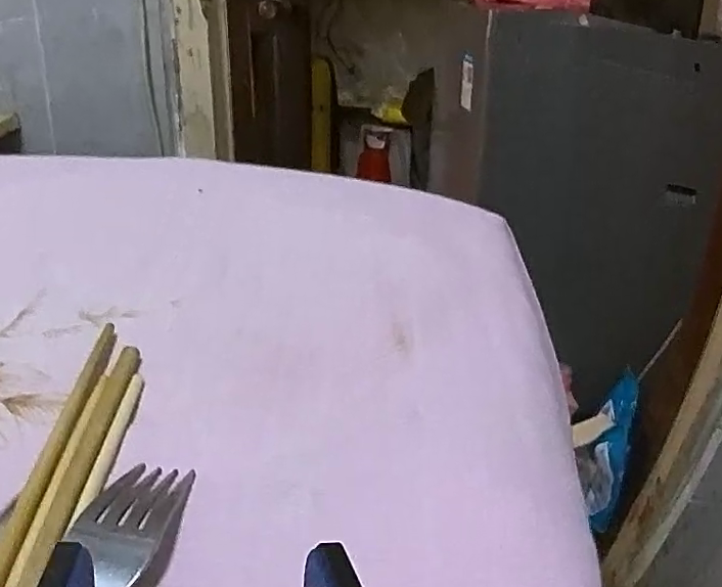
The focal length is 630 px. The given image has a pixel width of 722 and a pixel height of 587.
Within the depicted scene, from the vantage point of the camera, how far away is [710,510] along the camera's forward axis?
814 mm

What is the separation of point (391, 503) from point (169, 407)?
0.088 metres

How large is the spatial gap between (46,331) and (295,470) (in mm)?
135

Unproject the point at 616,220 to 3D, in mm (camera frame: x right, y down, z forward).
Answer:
(461, -141, 1059)

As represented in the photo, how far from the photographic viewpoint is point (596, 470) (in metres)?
1.047

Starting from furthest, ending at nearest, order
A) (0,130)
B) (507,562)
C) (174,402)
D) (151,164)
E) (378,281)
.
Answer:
(0,130) > (151,164) > (378,281) > (174,402) > (507,562)

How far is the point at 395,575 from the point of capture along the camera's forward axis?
16.2cm

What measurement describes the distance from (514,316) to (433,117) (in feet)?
3.972

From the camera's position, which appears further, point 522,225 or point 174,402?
point 522,225

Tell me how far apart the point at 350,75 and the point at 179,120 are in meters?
1.304

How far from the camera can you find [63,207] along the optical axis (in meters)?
0.369

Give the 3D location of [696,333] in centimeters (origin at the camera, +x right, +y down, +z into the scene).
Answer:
(49.7, 3.6, 82.5)

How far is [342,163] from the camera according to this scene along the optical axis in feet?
5.796

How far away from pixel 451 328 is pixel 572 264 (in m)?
0.893

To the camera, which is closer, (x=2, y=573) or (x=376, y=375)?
(x=2, y=573)

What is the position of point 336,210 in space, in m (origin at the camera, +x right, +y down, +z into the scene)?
(-0.014, -0.051, 0.387)

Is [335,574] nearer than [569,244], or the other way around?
[335,574]

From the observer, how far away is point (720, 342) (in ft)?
2.495

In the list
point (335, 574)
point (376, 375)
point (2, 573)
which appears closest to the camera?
point (335, 574)

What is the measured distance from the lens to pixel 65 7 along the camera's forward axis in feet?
2.000

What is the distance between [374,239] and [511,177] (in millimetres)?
742

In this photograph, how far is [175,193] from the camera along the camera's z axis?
388mm

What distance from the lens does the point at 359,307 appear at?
0.946ft
